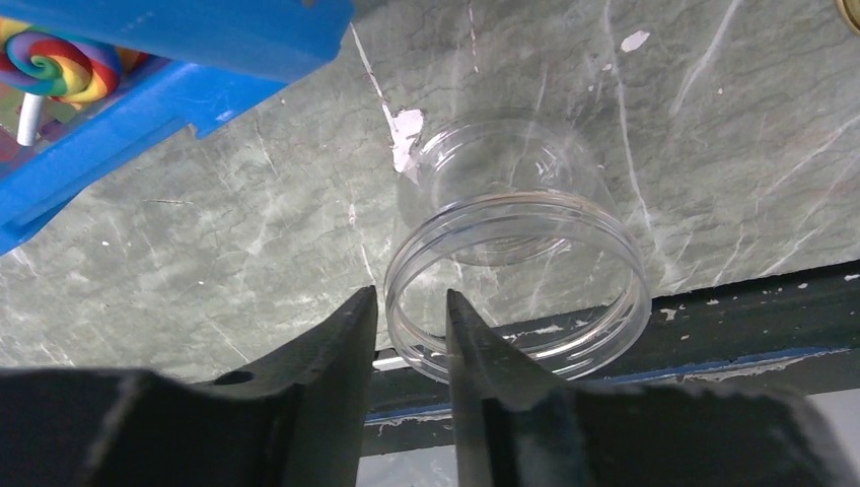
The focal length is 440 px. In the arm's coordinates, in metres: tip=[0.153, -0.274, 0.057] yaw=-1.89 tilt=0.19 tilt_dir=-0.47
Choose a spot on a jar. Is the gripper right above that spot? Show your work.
Jar: at (494, 200)
Going straight down, the gripper lands at: (412, 213)
Error right in the image ≈ 0.025 m
Error up in the image ≈ 0.038 m
Image right, in the arm's axes = (cos(yaw), sin(yaw)) = (cos(-1.89), sin(-1.89)) = (-0.314, -0.949)
Image up, in the arm's axes = (-sin(yaw), cos(yaw)) = (0.949, -0.314)
Move = error right × image right + error up × image up = 0.025 × (-0.314, -0.949) + 0.038 × (0.949, -0.314) = (0.028, -0.036) m
Target = tip + move = (0.153, -0.274) + (0.028, -0.036) = (0.181, -0.310) m
Length of the move = √(0.028² + (-0.036)²) = 0.046 m
Lined up (within 0.02 m)? 0.046 ≥ 0.02, so no
